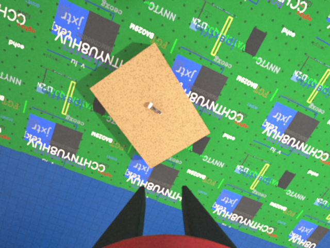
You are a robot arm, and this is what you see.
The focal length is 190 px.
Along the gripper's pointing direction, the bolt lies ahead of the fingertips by 243 mm.
